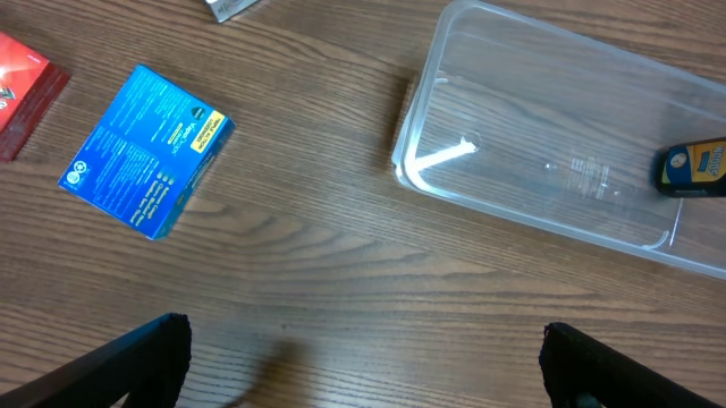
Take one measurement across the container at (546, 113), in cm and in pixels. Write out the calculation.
Actual size ≈ 19.3 cm
Edge pixels: (553, 232), (612, 47)
Apparent size = √((612 − 553)² + (232 − 47)²) = 194 px
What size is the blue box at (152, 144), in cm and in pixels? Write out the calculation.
Actual size ≈ 10.9 cm
Edge pixels: (110, 213), (185, 92)
Apparent size = √((185 − 110)² + (213 − 92)²) = 142 px
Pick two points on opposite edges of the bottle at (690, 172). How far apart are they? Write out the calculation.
Actual size ≈ 5.0 cm
Edge pixels: (690, 143), (690, 196)
Apparent size = 196 − 143 = 53 px
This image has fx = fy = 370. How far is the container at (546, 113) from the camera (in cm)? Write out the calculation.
Depth = focal length × actual size / apparent size = 370 × 19.3 / 194 = 36.8 cm
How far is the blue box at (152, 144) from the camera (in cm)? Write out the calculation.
Depth = focal length × actual size / apparent size = 370 × 10.9 / 142 = 28.4 cm
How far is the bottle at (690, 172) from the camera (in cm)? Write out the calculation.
Depth = focal length × actual size / apparent size = 370 × 5.0 / 53 = 34.9 cm
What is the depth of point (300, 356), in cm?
32.2
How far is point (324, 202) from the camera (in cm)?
32.5
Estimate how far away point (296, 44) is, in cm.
32.2
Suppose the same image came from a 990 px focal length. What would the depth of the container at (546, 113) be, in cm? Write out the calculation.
Depth = focal length × actual size / apparent size = 990 × 19.3 / 194 = 98.5 cm
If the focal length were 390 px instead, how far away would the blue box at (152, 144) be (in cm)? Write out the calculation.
Depth = focal length × actual size / apparent size = 390 × 10.9 / 142 = 29.9 cm
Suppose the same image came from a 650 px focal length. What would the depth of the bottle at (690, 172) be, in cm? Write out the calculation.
Depth = focal length × actual size / apparent size = 650 × 5.0 / 53 = 61.3 cm
